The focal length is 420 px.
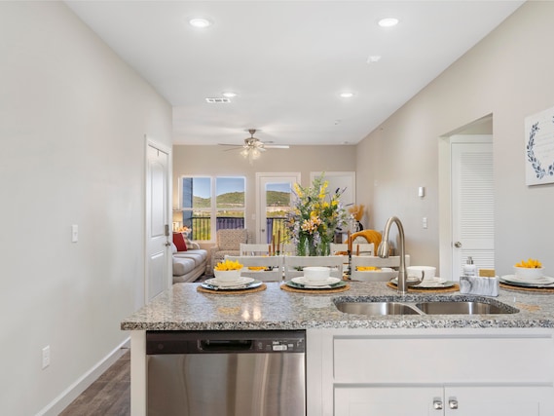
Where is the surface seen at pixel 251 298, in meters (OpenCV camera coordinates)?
(-0.11, 0.40, 1.87)

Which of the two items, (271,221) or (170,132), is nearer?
(170,132)

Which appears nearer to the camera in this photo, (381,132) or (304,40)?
(304,40)

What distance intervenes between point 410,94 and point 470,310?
3.80 m

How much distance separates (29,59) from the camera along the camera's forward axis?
2393mm

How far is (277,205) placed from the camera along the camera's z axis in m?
9.27

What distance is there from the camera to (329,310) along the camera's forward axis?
5.38 ft

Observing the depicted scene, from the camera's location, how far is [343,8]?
9.51 ft

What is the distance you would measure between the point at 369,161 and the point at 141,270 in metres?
4.96

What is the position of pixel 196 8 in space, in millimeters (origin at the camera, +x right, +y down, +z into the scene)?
(-557, -1378, 2903)

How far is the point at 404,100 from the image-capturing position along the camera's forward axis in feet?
17.8

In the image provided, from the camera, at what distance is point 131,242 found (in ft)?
13.5

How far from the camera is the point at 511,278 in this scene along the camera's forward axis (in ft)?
7.38

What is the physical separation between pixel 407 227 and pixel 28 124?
180 inches

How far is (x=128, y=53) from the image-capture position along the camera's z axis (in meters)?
3.74

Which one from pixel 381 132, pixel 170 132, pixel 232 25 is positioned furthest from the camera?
pixel 381 132

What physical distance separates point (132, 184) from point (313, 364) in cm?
318

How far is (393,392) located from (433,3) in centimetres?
251

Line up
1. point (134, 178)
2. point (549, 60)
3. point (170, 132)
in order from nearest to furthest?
1. point (549, 60)
2. point (134, 178)
3. point (170, 132)

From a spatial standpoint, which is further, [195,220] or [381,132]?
[195,220]

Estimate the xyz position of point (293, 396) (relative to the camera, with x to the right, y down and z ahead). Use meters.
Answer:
(0.06, 0.67, 1.49)

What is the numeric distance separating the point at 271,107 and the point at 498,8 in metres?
3.28

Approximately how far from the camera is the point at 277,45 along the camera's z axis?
3557mm
